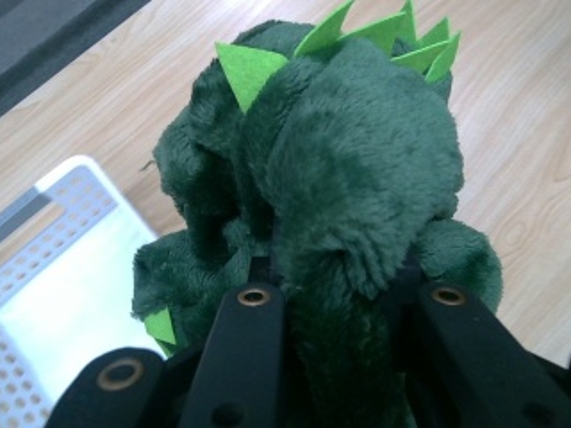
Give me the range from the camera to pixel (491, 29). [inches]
15.6 inches.
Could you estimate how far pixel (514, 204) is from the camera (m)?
0.338 meters.
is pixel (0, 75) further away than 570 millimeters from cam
Yes.
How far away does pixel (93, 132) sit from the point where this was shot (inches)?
15.9 inches.
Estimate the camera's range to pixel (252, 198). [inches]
4.5 inches.
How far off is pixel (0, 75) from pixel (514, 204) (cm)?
150.0 centimeters.
